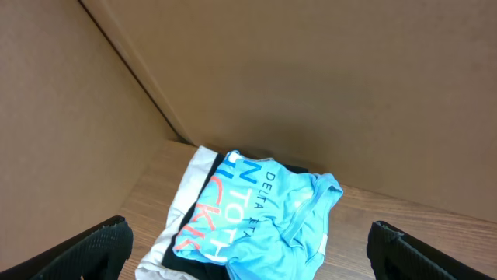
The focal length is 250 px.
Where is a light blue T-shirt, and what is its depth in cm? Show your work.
Position in the image: (254, 232)
Edge pixels: (196, 202), (326, 239)
Apparent size = √((326 − 196)² + (239 − 202)²) = 135 px
True size ≈ 21.4 cm
Depth = focal length × true size ÷ apparent size = 250 × 21.4 ÷ 135 = 39.6 cm
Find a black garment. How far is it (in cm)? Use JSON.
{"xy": [176, 264], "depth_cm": 39.6}
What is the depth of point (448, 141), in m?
0.324
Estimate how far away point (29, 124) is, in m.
0.358
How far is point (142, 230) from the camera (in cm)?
53.3
